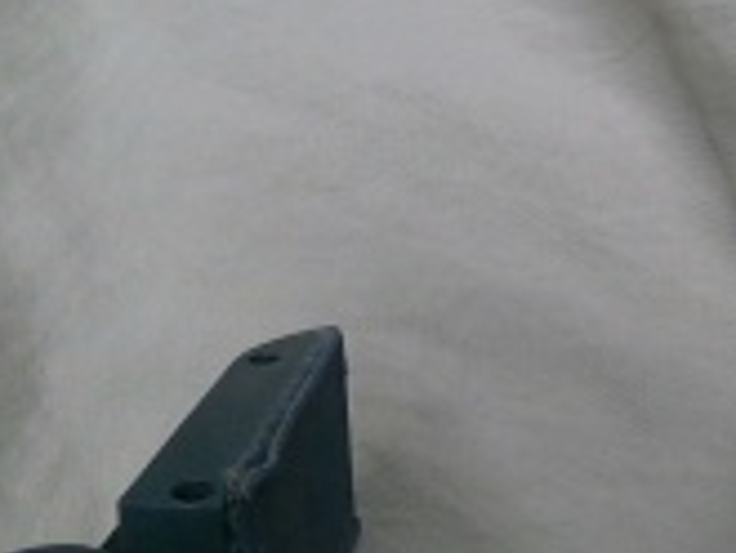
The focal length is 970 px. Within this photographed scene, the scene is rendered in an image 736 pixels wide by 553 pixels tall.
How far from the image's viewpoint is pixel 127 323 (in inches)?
5.43

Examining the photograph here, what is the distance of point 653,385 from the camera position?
111 millimetres

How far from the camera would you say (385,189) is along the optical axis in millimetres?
135

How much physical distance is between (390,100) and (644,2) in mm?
42

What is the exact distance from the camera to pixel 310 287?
0.433ft

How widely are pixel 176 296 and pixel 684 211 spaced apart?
0.227 ft

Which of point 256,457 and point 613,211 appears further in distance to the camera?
point 613,211

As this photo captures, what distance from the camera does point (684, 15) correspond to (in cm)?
14.4

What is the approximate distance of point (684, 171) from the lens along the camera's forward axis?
12.8 centimetres

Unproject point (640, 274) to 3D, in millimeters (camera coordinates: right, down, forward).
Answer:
(34, 0, 119)

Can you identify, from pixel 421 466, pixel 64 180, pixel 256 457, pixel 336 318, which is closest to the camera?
pixel 256 457

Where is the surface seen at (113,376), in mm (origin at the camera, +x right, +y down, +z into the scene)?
(-33, 14, 135)

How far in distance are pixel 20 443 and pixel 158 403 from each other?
0.020m

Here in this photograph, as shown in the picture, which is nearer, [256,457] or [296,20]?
[256,457]

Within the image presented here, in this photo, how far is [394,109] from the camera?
0.461 ft

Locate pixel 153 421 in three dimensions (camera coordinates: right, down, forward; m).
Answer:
(-0.027, 0.019, 0.128)

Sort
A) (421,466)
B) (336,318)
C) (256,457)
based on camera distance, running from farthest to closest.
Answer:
(336,318) → (421,466) → (256,457)

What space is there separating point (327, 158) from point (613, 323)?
0.048m

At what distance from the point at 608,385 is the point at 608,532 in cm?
1.8

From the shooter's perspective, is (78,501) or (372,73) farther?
(372,73)

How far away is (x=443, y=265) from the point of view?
0.414 ft

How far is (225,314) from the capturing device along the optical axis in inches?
5.28
